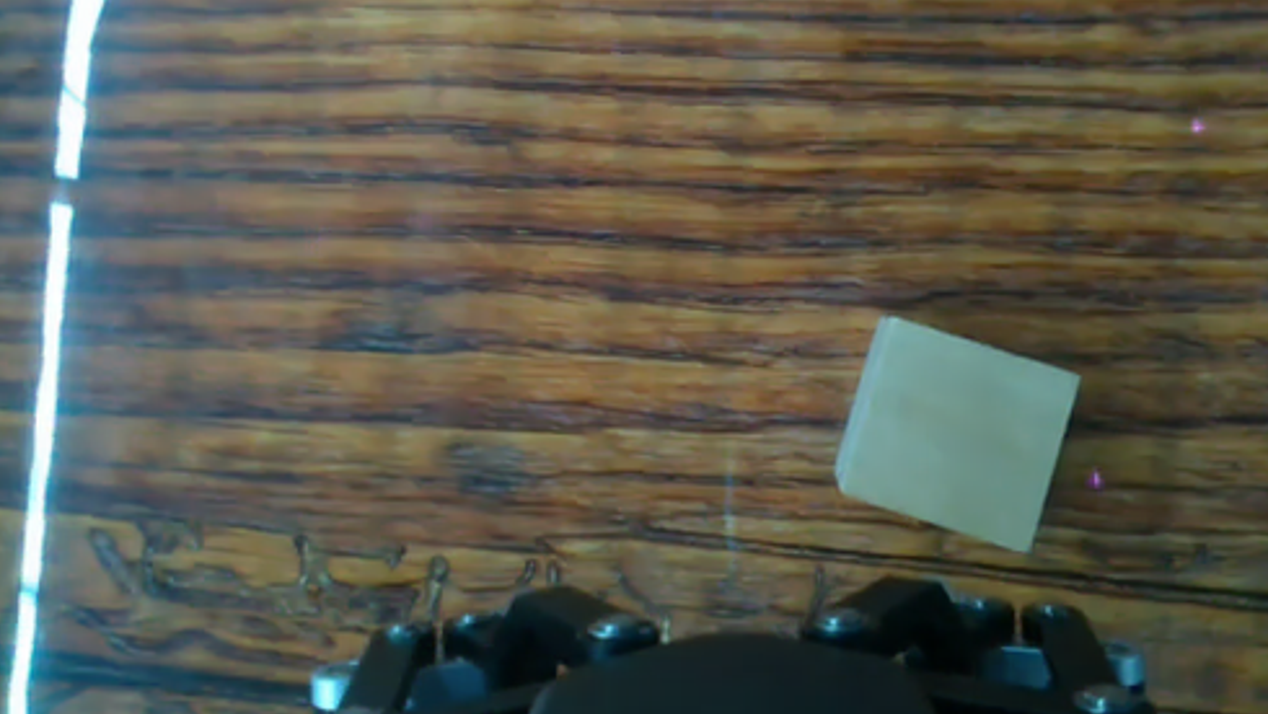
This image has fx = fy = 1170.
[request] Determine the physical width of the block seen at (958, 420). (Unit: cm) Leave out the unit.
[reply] 6.4
